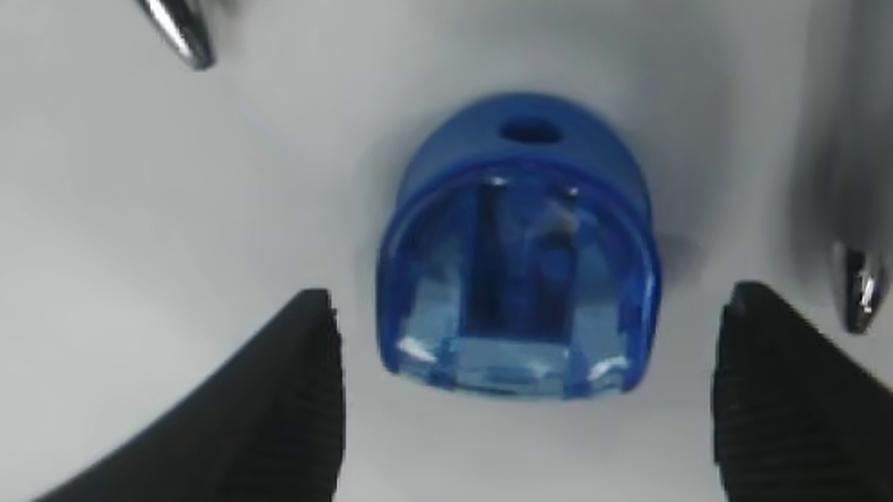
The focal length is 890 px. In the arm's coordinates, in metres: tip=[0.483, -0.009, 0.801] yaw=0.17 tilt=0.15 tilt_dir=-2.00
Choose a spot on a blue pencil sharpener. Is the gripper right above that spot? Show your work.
Blue pencil sharpener: at (518, 269)
Spot straight below the gripper: (523, 311)
Error right in the image ~ -0.001 m
Error up in the image ~ 0.011 m
Image right, in the arm's axes = (cos(yaw), sin(yaw)) = (cos(0.17), sin(0.17)) = (0.986, 0.169)
Image up, in the arm's axes = (-sin(yaw), cos(yaw)) = (-0.169, 0.986)
Move = error right * image right + error up * image up = -0.001 * (0.986, 0.169) + 0.011 * (-0.169, 0.986) = (-0.003, 0.011) m
New position = tip + move = (0.483, -0.009) + (-0.003, 0.011) = (0.480, 0.002) m
Length of the move = sqrt((-0.003)**2 + 0.011**2) = 0.011 m
Lined up (within 0.02 m)? 0.011 < 0.02, so yes
